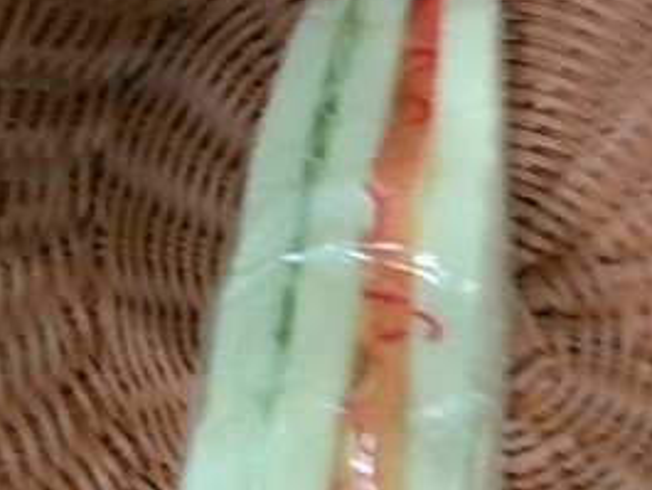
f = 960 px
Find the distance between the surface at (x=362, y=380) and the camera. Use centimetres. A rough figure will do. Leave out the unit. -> 17
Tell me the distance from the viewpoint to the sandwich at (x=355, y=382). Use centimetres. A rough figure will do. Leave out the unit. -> 17
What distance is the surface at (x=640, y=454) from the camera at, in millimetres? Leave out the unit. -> 249
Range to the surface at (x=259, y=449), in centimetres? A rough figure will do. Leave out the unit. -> 17
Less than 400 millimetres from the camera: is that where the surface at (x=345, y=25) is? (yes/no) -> Yes.
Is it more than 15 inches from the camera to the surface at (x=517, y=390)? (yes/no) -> No.
